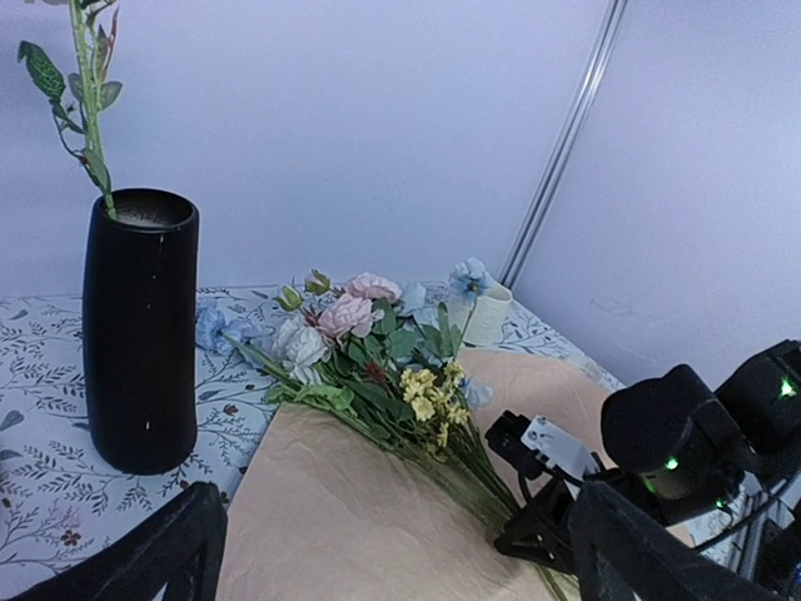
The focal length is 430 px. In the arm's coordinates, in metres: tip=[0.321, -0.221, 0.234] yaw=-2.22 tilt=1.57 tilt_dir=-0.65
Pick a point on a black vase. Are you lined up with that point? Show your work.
Black vase: at (140, 276)
Where the gripper would land if it went straight down: below the picture
Error right in the picture ≈ -0.141 m
Error up in the picture ≈ 0.136 m
Picture right, in the arm's axes = (cos(yaw), sin(yaw)) = (cos(-2.22), sin(-2.22)) = (-0.605, -0.797)
Picture up, in the arm's axes = (-sin(yaw), cos(yaw)) = (0.797, -0.605)
Move = error right × picture right + error up × picture up = -0.141 × (-0.605, -0.797) + 0.136 × (0.797, -0.605) = (0.194, 0.030) m
Goal = tip + move = (0.321, -0.221) + (0.194, 0.030) = (0.515, -0.191) m
Length of the move = √(0.194² + 0.030²) = 0.196 m
Lined up (within 0.02 m)? 0.196 ≥ 0.02, so no
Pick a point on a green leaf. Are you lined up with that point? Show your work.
Green leaf: at (51, 80)
Where the gripper would land if it went straight down: below the picture
Error right in the picture ≈ -0.218 m
Error up in the picture ≈ 0.130 m
Picture right, in the arm's axes = (cos(yaw), sin(yaw)) = (cos(-2.22), sin(-2.22)) = (-0.605, -0.797)
Picture up, in the arm's axes = (-sin(yaw), cos(yaw)) = (0.797, -0.605)
Move = error right × picture right + error up × picture up = -0.218 × (-0.605, -0.797) + 0.130 × (0.797, -0.605) = (0.236, 0.095) m
Goal = tip + move = (0.321, -0.221) + (0.236, 0.095) = (0.557, -0.126) m
Length of the move = √(0.236² + 0.095²) = 0.254 m
Lined up (within 0.02 m)? 0.254 ≥ 0.02, so no
